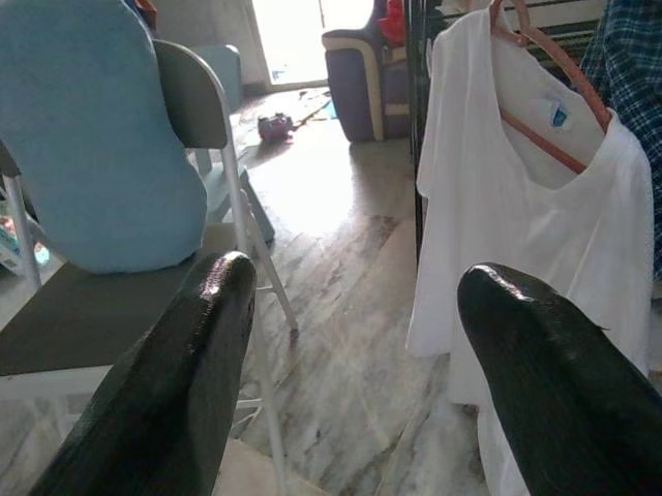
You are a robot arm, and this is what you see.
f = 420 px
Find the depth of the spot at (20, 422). 101.8 centimeters
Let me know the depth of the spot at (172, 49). 68.6 centimeters
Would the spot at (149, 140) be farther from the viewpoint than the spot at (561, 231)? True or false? True
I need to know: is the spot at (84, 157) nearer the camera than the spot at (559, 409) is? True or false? False
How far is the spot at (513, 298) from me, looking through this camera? 8.1 centimeters
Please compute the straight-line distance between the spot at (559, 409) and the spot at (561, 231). 36.0 centimeters
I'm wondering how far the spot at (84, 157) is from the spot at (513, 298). 73.2 centimeters
